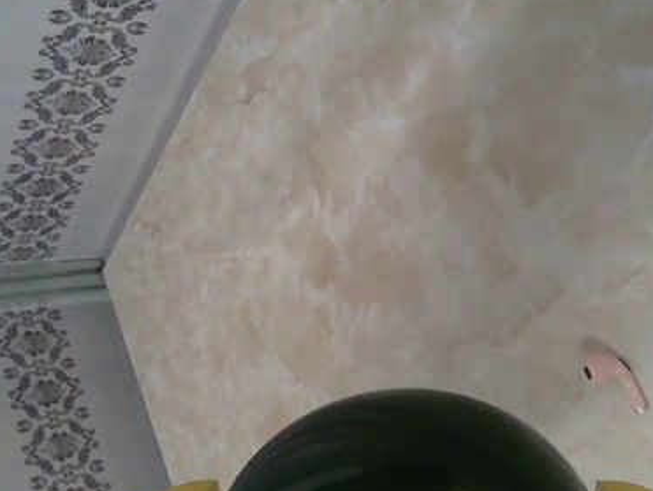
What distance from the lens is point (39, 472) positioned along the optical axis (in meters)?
0.712

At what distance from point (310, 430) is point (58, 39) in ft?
1.736

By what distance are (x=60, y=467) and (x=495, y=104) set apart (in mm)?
600

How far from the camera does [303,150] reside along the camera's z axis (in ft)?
1.530

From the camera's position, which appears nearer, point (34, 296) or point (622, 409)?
point (622, 409)

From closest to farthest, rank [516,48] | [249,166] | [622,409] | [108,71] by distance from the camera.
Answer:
[622,409], [516,48], [249,166], [108,71]

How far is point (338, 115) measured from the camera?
1.423ft

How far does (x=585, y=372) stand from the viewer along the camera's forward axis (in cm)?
29.0

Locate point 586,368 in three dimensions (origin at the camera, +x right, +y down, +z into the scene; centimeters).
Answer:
(11.4, 5.4, 29.0)

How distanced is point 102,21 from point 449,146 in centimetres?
31.6

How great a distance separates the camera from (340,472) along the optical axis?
3.10 inches

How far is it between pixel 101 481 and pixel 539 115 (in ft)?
2.013

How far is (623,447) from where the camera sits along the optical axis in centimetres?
29.1

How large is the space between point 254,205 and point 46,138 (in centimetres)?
22.6

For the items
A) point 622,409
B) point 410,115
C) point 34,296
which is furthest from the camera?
point 34,296

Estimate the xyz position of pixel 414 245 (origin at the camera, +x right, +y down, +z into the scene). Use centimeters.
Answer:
(5.0, 0.0, 38.9)

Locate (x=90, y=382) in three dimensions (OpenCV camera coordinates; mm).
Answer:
(-256, 151, 786)

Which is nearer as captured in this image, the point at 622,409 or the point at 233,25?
the point at 622,409

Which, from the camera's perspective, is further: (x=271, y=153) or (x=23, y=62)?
(x=23, y=62)

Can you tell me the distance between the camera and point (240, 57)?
521 millimetres

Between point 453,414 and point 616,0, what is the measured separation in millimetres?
256

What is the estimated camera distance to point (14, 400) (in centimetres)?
74.0

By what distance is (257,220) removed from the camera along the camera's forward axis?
0.520 m
